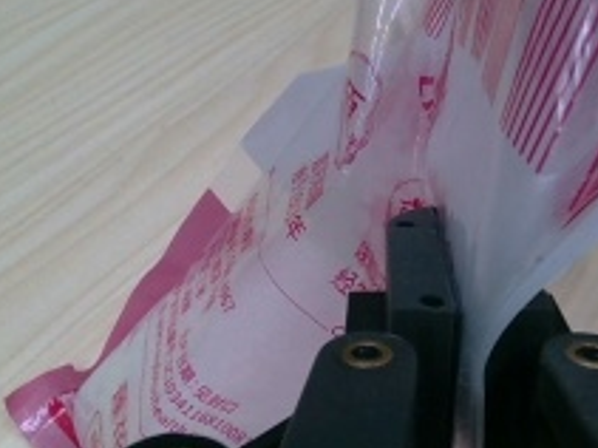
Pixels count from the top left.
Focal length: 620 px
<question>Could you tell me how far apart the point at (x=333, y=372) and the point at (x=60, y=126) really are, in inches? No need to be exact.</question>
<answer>9 in</answer>
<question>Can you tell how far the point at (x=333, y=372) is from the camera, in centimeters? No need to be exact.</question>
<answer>7 cm</answer>
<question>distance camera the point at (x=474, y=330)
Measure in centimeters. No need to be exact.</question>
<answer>8 cm</answer>
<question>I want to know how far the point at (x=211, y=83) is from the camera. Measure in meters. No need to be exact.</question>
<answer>0.29 m</answer>
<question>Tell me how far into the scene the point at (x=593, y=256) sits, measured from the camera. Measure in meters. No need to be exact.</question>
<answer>0.22 m</answer>
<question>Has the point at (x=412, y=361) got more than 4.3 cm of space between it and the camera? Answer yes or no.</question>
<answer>yes</answer>
